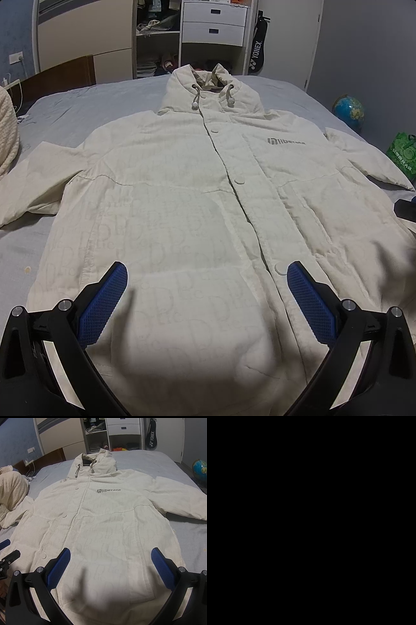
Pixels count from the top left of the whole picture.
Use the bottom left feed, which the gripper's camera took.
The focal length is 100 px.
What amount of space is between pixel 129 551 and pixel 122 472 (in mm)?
337

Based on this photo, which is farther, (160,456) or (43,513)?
(160,456)

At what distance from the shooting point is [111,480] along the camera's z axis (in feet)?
1.166

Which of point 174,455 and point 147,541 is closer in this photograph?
point 147,541

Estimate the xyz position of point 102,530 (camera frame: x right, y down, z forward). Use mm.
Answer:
(-1, 19, 211)

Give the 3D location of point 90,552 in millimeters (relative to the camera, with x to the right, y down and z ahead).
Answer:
(-24, 56, 173)

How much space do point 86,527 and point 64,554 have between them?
13.4cm

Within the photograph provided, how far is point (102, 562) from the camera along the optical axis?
0.152m

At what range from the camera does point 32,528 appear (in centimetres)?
26.1

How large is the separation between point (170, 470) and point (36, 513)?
0.719m

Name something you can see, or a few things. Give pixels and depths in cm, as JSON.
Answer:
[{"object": "grey chest logo", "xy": [109, 491], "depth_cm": 31.3}]

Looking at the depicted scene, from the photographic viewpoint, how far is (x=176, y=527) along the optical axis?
0.212m

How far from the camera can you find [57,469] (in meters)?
0.788

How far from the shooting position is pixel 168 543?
151 mm

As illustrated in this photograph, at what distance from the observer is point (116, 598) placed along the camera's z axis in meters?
0.104

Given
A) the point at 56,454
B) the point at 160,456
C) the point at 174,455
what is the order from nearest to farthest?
the point at 160,456 < the point at 56,454 < the point at 174,455

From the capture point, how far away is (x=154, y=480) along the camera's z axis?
1.017 ft

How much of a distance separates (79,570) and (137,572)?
0.308ft
